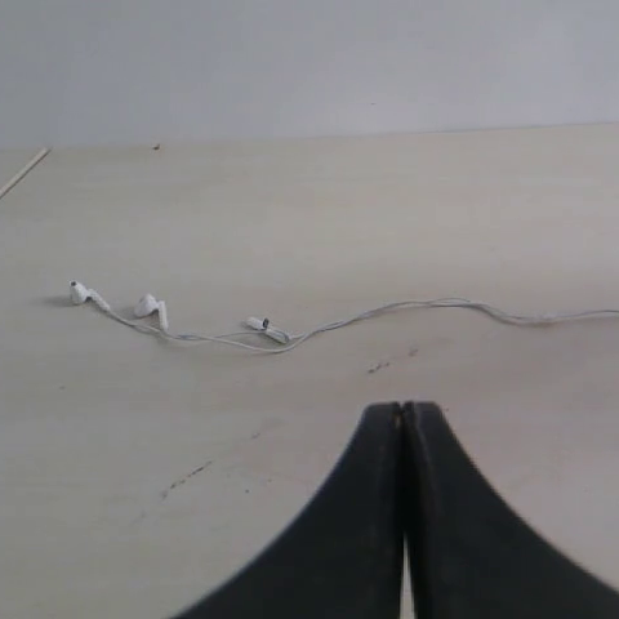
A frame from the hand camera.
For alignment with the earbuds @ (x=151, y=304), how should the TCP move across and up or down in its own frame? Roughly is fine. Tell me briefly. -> Move the gripper 7 inches left and 4 inches down.
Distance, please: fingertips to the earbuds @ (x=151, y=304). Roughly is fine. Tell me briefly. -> It's 15 inches.
